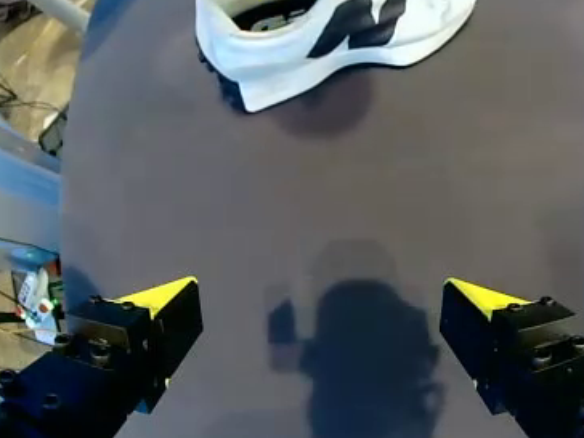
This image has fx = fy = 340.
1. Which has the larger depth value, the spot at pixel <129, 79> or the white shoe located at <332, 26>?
The spot at pixel <129, 79>
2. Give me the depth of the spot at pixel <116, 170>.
Approximately 33.2 cm
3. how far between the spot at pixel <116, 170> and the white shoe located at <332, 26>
Approximately 26.6 cm
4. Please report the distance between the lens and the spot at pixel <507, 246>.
Approximately 24.9 cm
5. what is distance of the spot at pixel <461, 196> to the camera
Approximately 26.3 cm
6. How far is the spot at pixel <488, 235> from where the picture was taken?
Approximately 25.4 cm
